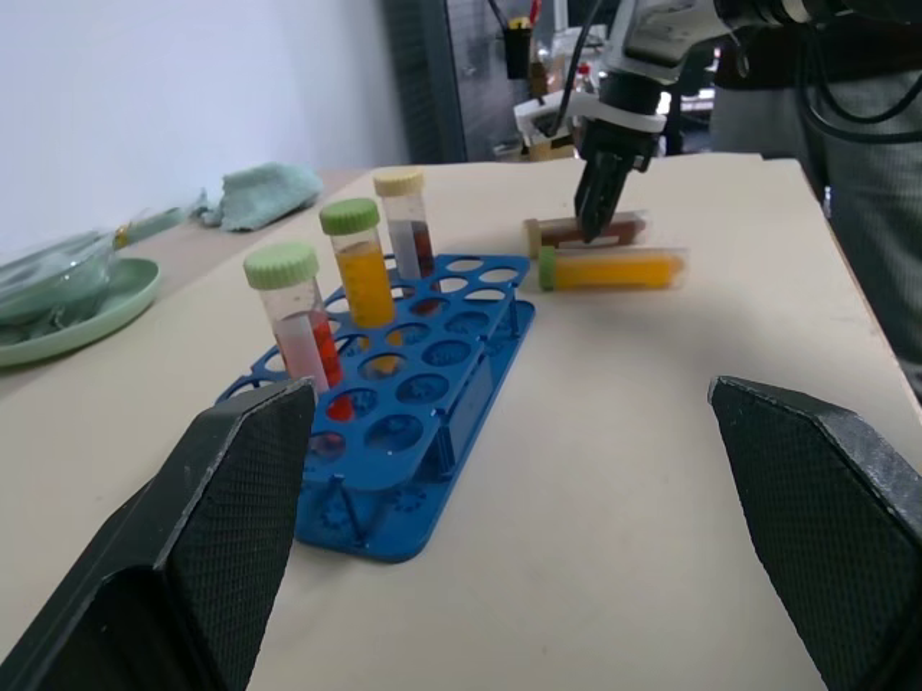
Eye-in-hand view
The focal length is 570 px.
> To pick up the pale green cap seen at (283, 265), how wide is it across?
about 0.033 meters
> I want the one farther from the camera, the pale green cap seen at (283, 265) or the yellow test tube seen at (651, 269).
the yellow test tube
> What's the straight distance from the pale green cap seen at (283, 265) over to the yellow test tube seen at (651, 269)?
about 0.293 meters
